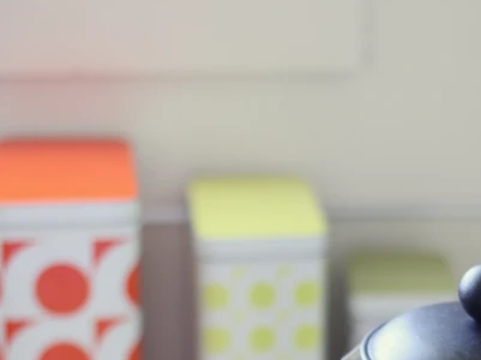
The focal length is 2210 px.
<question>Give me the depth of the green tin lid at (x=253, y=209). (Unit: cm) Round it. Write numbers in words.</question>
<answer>one hundred twenty-six centimetres</answer>
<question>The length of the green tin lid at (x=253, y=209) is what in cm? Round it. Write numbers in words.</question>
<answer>eight centimetres</answer>
